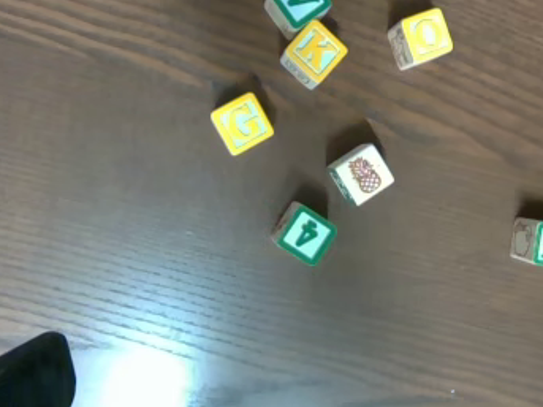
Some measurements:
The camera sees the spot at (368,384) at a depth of 371 millimetres.
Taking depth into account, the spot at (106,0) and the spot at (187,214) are 147 millimetres apart.
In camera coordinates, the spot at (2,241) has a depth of 338 millimetres.
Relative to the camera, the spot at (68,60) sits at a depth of 333 millimetres.
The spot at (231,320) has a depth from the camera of 357 millimetres.
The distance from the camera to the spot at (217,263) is 353 millimetres.
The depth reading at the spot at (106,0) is 333 millimetres.
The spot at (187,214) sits 349 millimetres from the camera.
